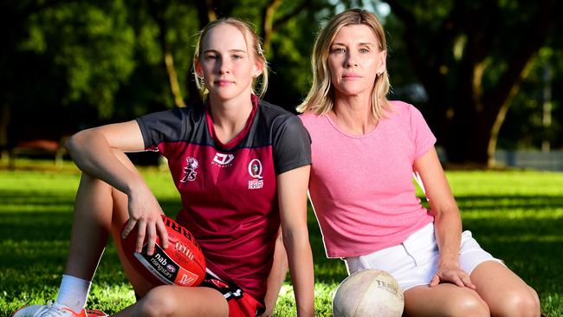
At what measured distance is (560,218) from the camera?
41.8 feet

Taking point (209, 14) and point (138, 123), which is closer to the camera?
point (138, 123)

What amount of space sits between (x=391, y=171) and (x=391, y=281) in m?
0.56

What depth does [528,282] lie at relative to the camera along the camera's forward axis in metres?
6.88

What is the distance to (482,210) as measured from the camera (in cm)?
1355

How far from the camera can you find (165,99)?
43.4 meters

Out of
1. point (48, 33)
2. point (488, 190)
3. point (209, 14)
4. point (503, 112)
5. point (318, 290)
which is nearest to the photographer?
point (318, 290)

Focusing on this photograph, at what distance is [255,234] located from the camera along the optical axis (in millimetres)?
4410

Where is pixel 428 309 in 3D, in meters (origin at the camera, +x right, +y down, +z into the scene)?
(0.65, 0.67, 4.23)

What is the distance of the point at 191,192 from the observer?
4.35 meters

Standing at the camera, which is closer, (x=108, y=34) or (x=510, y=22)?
(x=510, y=22)

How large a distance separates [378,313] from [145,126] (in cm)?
134

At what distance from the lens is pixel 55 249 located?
9.13m

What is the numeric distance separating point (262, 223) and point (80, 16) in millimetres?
32222

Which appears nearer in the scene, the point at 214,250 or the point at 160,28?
the point at 214,250

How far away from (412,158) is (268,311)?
1.02m

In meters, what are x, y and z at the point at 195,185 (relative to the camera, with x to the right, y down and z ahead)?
(-0.39, 0.12, 4.32)

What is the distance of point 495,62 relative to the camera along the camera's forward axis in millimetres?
35312

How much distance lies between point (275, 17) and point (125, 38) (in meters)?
8.96

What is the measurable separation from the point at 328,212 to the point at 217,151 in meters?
0.65

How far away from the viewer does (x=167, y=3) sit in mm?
28766

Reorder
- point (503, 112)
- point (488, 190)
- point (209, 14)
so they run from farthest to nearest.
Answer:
point (503, 112) > point (209, 14) > point (488, 190)

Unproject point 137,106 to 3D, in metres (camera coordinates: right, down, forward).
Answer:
(-6.57, -2.35, 43.69)
